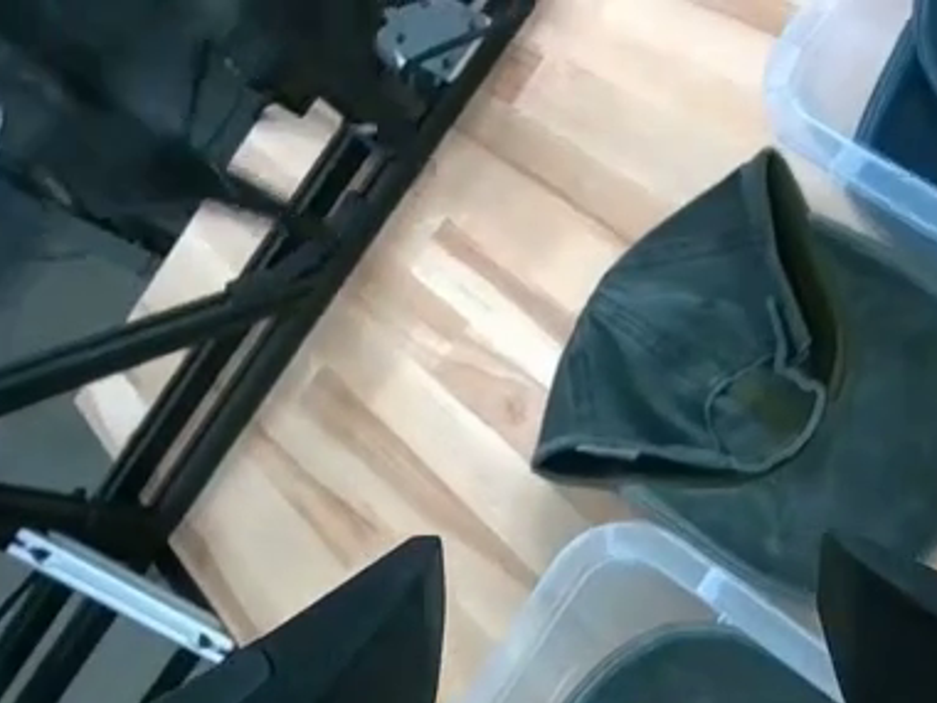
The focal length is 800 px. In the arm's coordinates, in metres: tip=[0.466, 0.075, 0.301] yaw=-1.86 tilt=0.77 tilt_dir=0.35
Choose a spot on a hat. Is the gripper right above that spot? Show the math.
Hat: at (785, 393)
Spot straight below the gripper: (925, 613)
Gap right in the image ≈ -0.055 m
Gap up in the image ≈ 0.110 m
Image right, in the arm's axes = (cos(yaw), sin(yaw)) = (cos(-1.86), sin(-1.86)) = (-0.285, -0.958)
Image up, in the arm's axes = (-sin(yaw), cos(yaw)) = (0.958, -0.285)
Move = gap right * image right + gap up * image up = -0.055 * (-0.285, -0.958) + 0.110 * (0.958, -0.285) = (0.121, 0.021) m
Target = tip + move = (0.466, 0.075) + (0.121, 0.021) = (0.587, 0.096) m
Length of the move = sqrt(0.121^2 + 0.021^2) = 0.123 m
Lined up (within 0.02 m)? 0.123 >= 0.02, so no
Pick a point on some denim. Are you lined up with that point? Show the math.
Denim: at (911, 127)
Spot straight below the gripper: (925, 613)
Gap right in the image ≈ 0.023 m
Gap up in the image ≈ 0.184 m
Image right, in the arm's axes = (cos(yaw), sin(yaw)) = (cos(-1.86), sin(-1.86)) = (-0.285, -0.958)
Image up, in the arm's axes = (-sin(yaw), cos(yaw)) = (0.958, -0.285)
Move = gap right * image right + gap up * image up = 0.023 * (-0.285, -0.958) + 0.184 * (0.958, -0.285) = (0.170, -0.074) m
Target = tip + move = (0.466, 0.075) + (0.170, -0.074) = (0.636, 0.001) m
Length of the move = sqrt(0.170^2 + (-0.074)^2) = 0.185 m
Lined up (within 0.02 m)? 0.185 >= 0.02, so no
